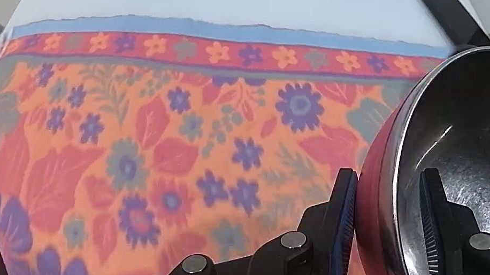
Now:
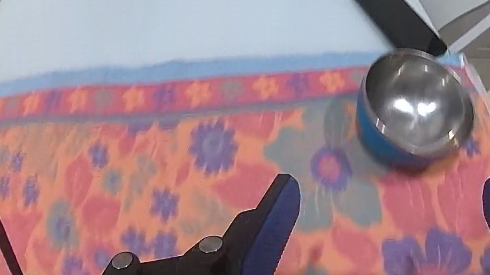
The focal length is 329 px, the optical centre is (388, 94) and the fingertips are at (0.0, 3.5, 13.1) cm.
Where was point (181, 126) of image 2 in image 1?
[268, 84]
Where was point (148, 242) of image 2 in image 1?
[227, 187]
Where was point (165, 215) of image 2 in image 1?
[246, 165]
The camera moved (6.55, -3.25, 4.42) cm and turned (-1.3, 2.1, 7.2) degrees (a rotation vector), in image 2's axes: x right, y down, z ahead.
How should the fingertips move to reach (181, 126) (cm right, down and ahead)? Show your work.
In image 1: (268, 84)
Lens distortion: too large to triangulate
Depth ≈ 27.2 cm
Right of the camera ≈ -20.1 cm
Down from the camera ≈ 3.2 cm
From the fingertips = (right, down, depth) − fingertips = (-20.1, 3.2, 27.2) − (0.0, 3.5, 13.1) = (-20.1, -0.3, 14.1) cm
Between the fingers? no
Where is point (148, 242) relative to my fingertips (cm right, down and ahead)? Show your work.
In image 1: (227, 187)
Lens distortion: too large to triangulate
Depth ≈ 20.0 cm
Right of the camera ≈ -20.0 cm
Down from the camera ≈ 12.4 cm
From the fingertips = (right, down, depth) − fingertips = (-20.0, 12.4, 20.0) − (0.0, 3.5, 13.1) = (-20.0, 8.9, 6.9) cm
Between the fingers? no
